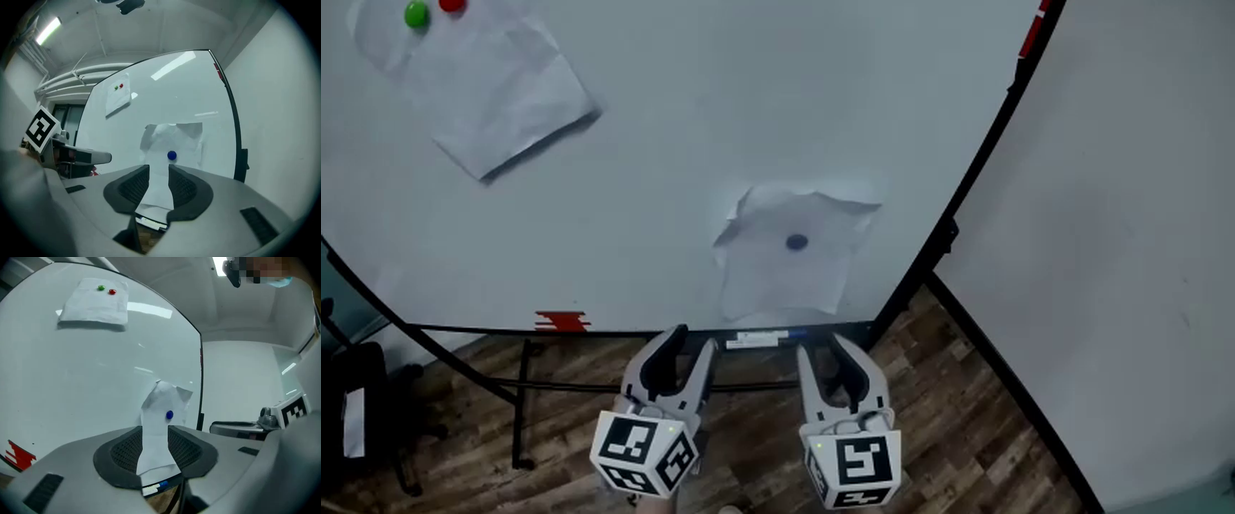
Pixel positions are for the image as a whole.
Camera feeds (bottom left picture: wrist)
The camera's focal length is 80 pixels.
Q1. From where this photo was taken, how far away is the surface at [153, 327]?
A1. It's about 11.0 in away.

Q2. Q: distance between the surface at [153, 327] and the surface at [124, 331]?
A2. That's roughly 4.9 in.

Q3. From the surface at [97, 376], how far is the sheet seen at [164, 402]?
A3. It's about 7.9 in.

